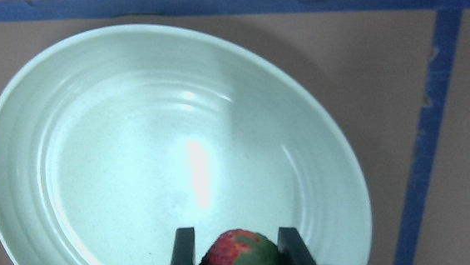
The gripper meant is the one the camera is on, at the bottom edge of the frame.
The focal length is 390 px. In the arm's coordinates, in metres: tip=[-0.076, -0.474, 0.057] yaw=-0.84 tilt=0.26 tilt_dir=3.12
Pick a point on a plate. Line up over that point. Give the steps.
Plate: pixel (136, 132)
Going straight down, the gripper lands at: (238, 252)
Offset right in the picture ≈ -0.058 m
Offset up in the picture ≈ 0.034 m
Picture right, in the arm's axes = (cos(yaw), sin(yaw)) = (cos(-0.84), sin(-0.84)) = (0.667, -0.745)
Picture up, in the arm's axes = (-sin(yaw), cos(yaw)) = (0.745, 0.667)
Move = offset right × picture right + offset up × picture up = -0.058 × (0.667, -0.745) + 0.034 × (0.745, 0.667) = (-0.013, 0.066) m
Goal = tip + move = (-0.076, -0.474) + (-0.013, 0.066) = (-0.089, -0.408) m
Length of the move = √((-0.013)² + 0.066²) = 0.067 m
Lined up already (within 0.02 m)? 0.067 ≥ 0.02, so no
